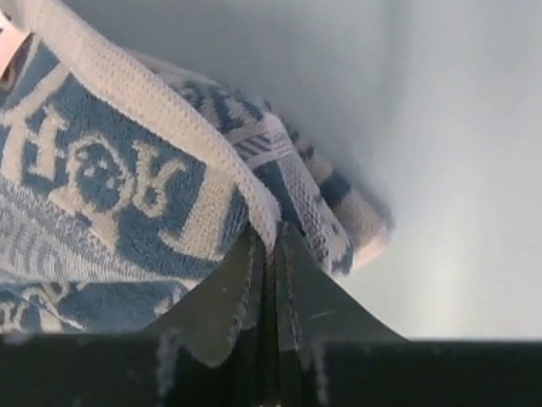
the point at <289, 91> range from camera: 235 millimetres
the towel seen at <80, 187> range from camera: 198 millimetres
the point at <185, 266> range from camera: 179 millimetres
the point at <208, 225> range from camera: 169 millimetres
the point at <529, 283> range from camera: 246 millimetres
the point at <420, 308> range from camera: 265 millimetres
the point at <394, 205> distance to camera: 245 millimetres
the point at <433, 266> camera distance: 253 millimetres
